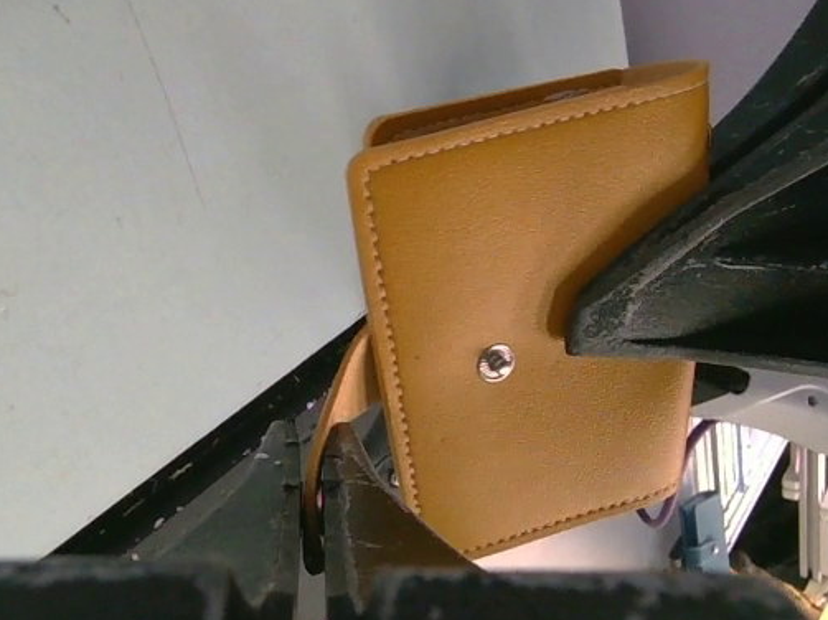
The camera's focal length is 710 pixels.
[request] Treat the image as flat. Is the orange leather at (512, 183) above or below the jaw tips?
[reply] above
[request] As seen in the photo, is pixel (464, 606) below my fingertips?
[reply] yes
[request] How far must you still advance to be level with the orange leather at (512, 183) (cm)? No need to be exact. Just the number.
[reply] 3
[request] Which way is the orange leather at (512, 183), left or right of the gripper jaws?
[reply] right
